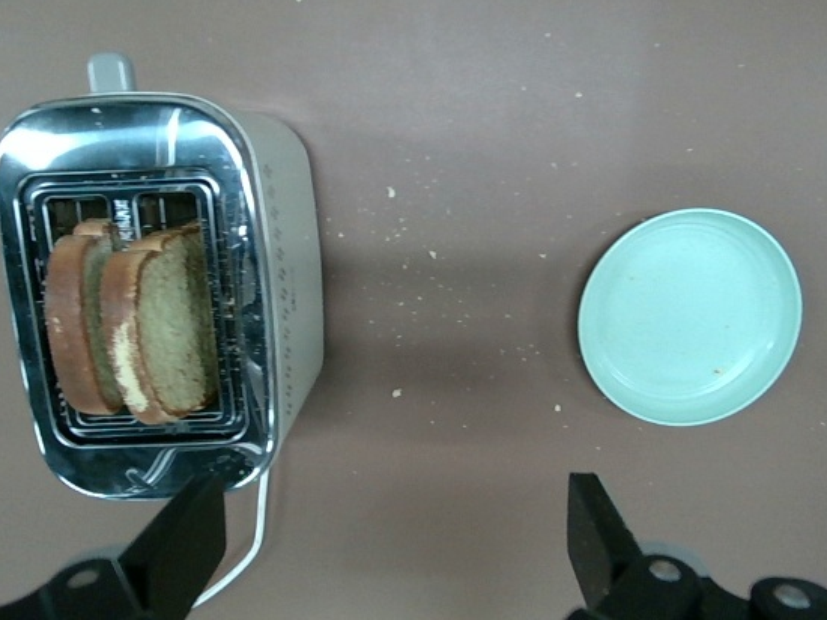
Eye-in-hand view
Please identify whether the toaster or the mint-green plate near x=689, y=319 is farther from the gripper's fingertips.
a) the toaster b) the mint-green plate
=> b) the mint-green plate
In camera-relative terms, what left/right, up/down and forward/back movement carries the mint-green plate near x=689, y=319 to the position of the slice near x=157, y=318?
a) right by 382mm, then down by 21mm, then back by 215mm b) right by 382mm, then up by 21mm, then back by 215mm c) left by 382mm, then up by 21mm, then back by 215mm d) left by 382mm, then down by 21mm, then back by 215mm
=> c) left by 382mm, then up by 21mm, then back by 215mm
